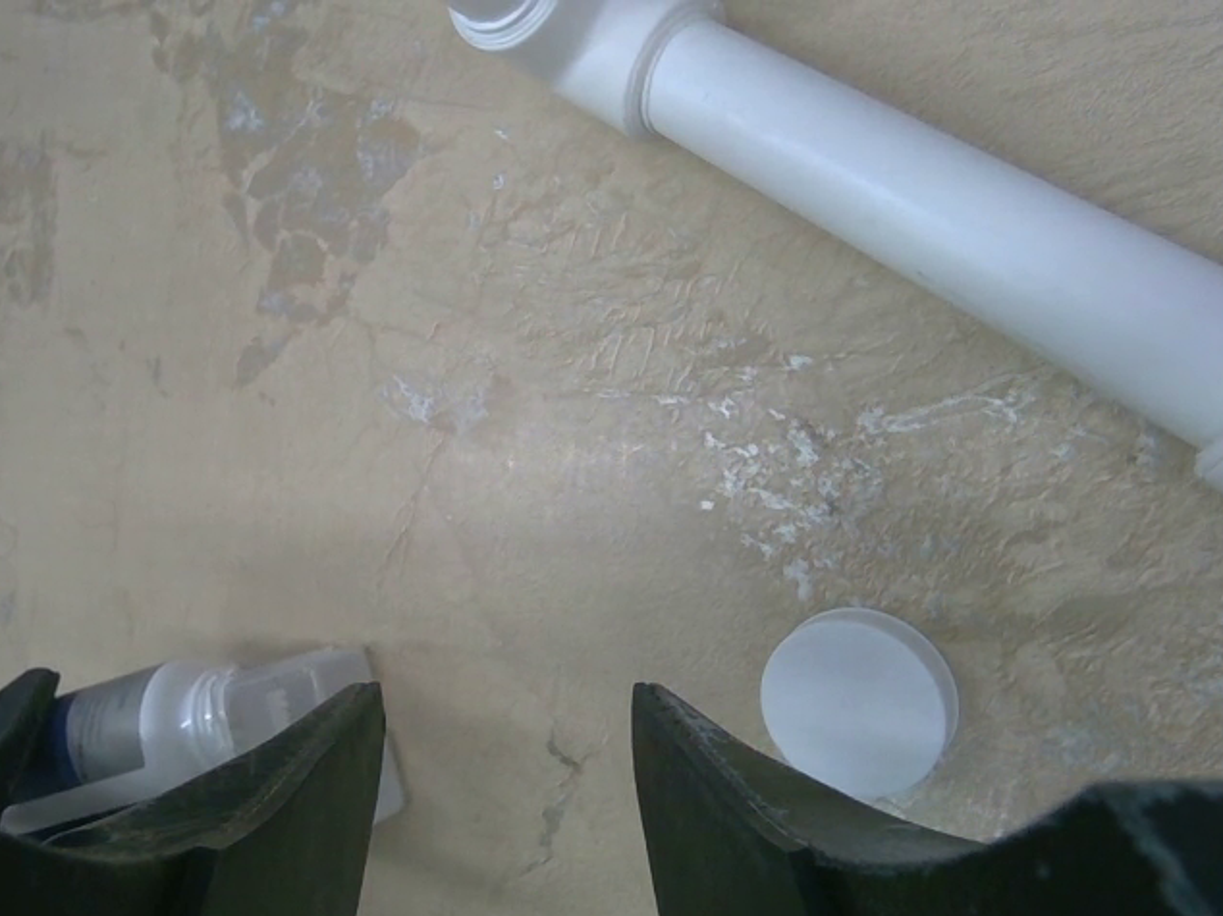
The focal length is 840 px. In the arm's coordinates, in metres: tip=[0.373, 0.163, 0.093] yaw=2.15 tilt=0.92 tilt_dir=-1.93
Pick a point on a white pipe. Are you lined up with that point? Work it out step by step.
White pipe: at (1177, 336)
Where the gripper would land if it went straight down: (697, 607)
Offset right in the image ≈ 0.094 m
Offset up in the image ≈ 0.058 m
Image right, in the arm's axes = (cos(yaw), sin(yaw)) = (cos(2.15), sin(2.15)) = (-0.547, 0.837)
Image up, in the arm's axes = (-sin(yaw), cos(yaw)) = (-0.837, -0.547)
Move = offset right × image right + offset up × image up = 0.094 × (-0.547, 0.837) + 0.058 × (-0.837, -0.547) = (-0.100, 0.047) m
Goal = tip + move = (0.373, 0.163) + (-0.100, 0.047) = (0.273, 0.210) m
Distance to move = √((-0.100)² + 0.047²) = 0.110 m
Lined up (within 0.02 m)? 0.110 ≥ 0.02, so no
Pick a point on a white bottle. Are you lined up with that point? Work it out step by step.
White bottle: at (155, 724)
Where the gripper would land if it went straight down: (697, 607)
Offset right in the image ≈ -0.144 m
Offset up in the image ≈ -0.042 m
Image right, in the arm's axes = (cos(yaw), sin(yaw)) = (cos(2.15), sin(2.15)) = (-0.547, 0.837)
Image up, in the arm's axes = (-sin(yaw), cos(yaw)) = (-0.837, -0.547)
Move = offset right × image right + offset up × image up = -0.144 × (-0.547, 0.837) + (-0.042) × (-0.837, -0.547) = (0.114, -0.098) m
Goal = tip + move = (0.373, 0.163) + (0.114, -0.098) = (0.487, 0.065) m
Distance to move = √(0.114² + (-0.098)²) = 0.150 m
Lined up (within 0.02 m)? 0.150 ≥ 0.02, so no
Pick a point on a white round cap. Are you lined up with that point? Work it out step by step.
White round cap: at (859, 699)
Where the gripper would land if it went straight down: (697, 607)
Offset right in the image ≈ 0.043 m
Offset up in the image ≈ -0.013 m
Image right, in the arm's axes = (cos(yaw), sin(yaw)) = (cos(2.15), sin(2.15)) = (-0.547, 0.837)
Image up, in the arm's axes = (-sin(yaw), cos(yaw)) = (-0.837, -0.547)
Move = offset right × image right + offset up × image up = 0.043 × (-0.547, 0.837) + (-0.013) × (-0.837, -0.547) = (-0.013, 0.043) m
Goal = tip + move = (0.373, 0.163) + (-0.013, 0.043) = (0.360, 0.206) m
Distance to move = √((-0.013)² + 0.043²) = 0.045 m
Lined up (within 0.02 m)? 0.045 ≥ 0.02, so no
